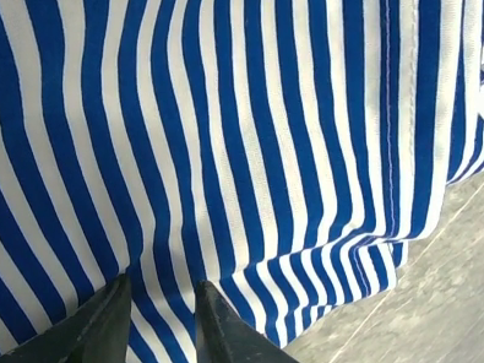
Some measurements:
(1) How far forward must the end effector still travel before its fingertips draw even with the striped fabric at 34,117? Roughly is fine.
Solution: around 8 mm
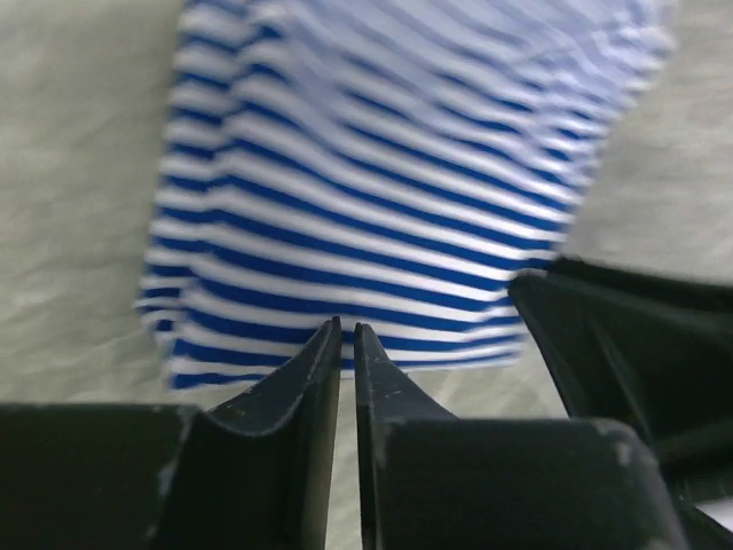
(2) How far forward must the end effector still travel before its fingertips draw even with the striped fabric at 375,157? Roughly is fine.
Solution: around 60 mm
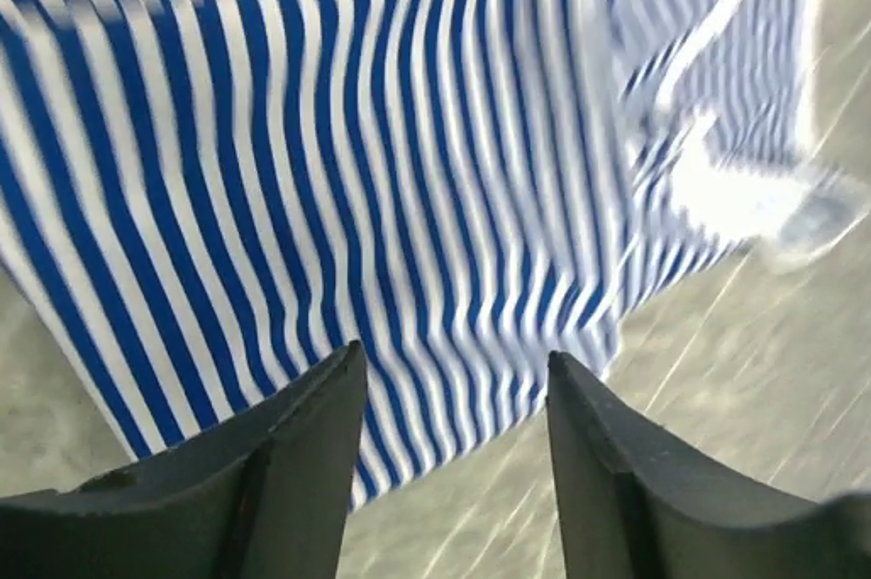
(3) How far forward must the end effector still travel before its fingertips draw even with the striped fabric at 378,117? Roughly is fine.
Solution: around 88 mm
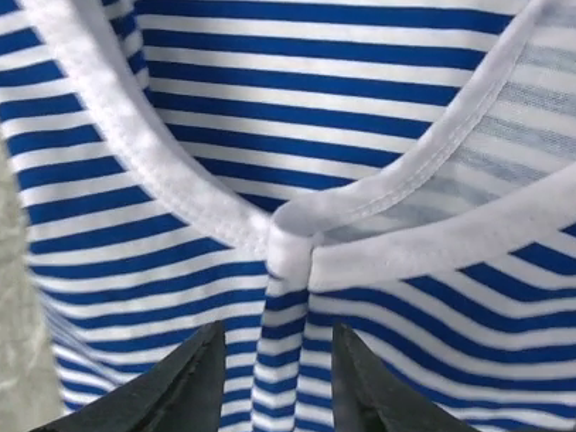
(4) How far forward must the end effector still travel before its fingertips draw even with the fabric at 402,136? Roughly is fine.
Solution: around 42 mm
